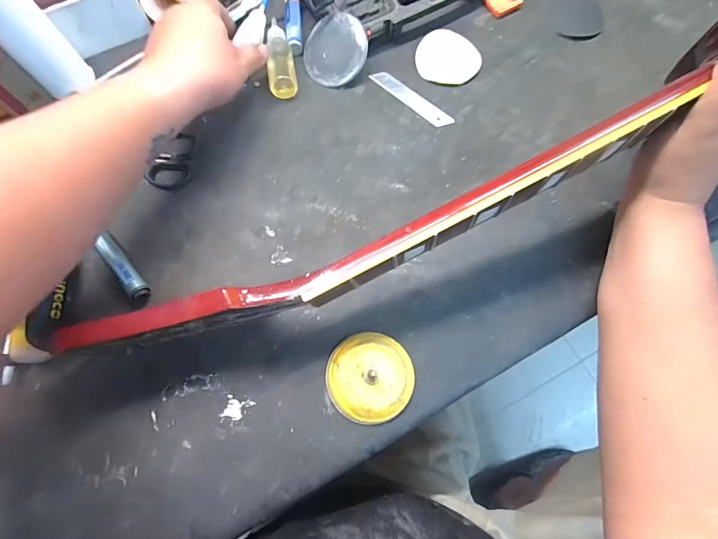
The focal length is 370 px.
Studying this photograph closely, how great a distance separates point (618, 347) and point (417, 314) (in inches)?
6.50

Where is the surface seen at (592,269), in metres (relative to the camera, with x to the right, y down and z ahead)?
(0.216, 0.000, 0.340)

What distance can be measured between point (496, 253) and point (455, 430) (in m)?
0.275

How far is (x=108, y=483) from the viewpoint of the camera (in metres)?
0.283

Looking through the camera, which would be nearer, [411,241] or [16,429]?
[411,241]

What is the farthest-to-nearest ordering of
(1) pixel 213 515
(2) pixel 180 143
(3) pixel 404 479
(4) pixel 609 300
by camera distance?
(3) pixel 404 479
(2) pixel 180 143
(4) pixel 609 300
(1) pixel 213 515

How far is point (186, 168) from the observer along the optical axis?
36.9 cm

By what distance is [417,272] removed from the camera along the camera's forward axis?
1.119ft

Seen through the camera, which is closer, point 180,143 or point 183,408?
point 183,408

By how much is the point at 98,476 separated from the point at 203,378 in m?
0.101

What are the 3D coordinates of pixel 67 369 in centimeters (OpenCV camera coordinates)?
(-24.7, 8.5, 31.1)

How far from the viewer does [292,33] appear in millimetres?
413

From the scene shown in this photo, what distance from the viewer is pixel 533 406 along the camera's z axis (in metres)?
0.991

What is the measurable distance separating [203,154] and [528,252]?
0.335m

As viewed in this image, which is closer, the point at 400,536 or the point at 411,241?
the point at 411,241

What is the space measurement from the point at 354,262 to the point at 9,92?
1.300 feet

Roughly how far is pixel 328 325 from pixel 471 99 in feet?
0.946

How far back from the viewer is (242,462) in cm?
29.0

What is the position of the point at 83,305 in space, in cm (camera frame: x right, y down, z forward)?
(-25.0, 3.3, 33.3)

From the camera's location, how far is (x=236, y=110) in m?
0.396

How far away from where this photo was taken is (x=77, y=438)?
0.965 ft

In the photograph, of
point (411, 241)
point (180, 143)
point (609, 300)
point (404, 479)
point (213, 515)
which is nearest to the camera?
point (411, 241)

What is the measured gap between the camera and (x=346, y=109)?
40.0cm
